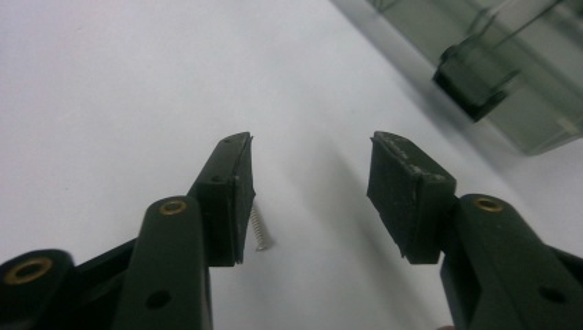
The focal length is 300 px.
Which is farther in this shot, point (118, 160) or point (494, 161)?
point (118, 160)

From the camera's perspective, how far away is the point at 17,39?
18.2cm

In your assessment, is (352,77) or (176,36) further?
(176,36)

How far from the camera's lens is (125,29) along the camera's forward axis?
171 millimetres

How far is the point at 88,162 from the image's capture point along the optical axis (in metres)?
0.153

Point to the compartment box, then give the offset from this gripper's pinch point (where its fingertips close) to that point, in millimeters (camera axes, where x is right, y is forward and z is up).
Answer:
(495, 68), offset (61, -11, 40)

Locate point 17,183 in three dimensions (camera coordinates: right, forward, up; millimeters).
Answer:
(-144, 156, -10)

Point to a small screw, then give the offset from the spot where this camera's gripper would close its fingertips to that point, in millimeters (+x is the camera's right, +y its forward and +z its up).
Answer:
[259,230], offset (-23, 20, -22)

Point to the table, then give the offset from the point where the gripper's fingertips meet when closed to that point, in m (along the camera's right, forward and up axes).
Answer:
[103,88], offset (-0.112, 0.051, 0.048)

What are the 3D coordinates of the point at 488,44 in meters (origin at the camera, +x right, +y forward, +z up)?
(0.066, 0.099, 0.040)

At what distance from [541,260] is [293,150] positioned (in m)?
0.099

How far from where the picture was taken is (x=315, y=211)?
0.131m

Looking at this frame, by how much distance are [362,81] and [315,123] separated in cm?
3.0

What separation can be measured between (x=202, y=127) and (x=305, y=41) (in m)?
0.067

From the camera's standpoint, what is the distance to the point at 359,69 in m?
0.144

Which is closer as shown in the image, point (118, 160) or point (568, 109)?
point (568, 109)

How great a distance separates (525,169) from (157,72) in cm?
18.1

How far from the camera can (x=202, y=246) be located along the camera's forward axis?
6.0 cm

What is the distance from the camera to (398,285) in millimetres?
119

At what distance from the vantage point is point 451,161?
0.419 ft
